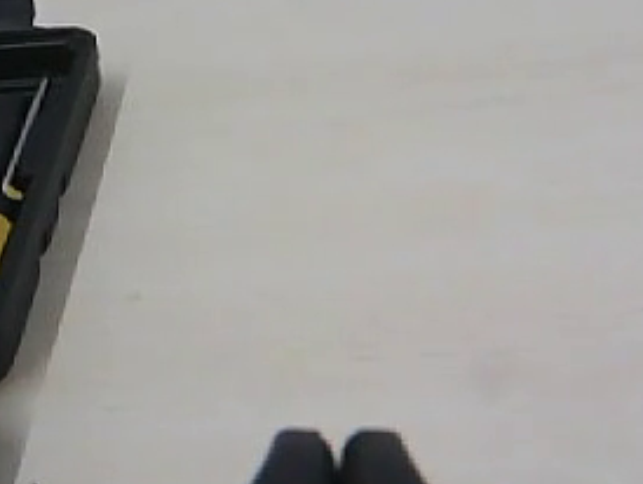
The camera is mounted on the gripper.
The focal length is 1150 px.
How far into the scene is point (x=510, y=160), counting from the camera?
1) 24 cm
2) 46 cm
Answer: 2)
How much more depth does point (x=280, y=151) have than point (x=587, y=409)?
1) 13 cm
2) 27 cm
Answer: 1)
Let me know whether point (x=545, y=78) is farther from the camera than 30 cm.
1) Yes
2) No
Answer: 1)
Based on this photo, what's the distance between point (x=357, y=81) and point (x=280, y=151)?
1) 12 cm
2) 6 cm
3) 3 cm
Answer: 2)
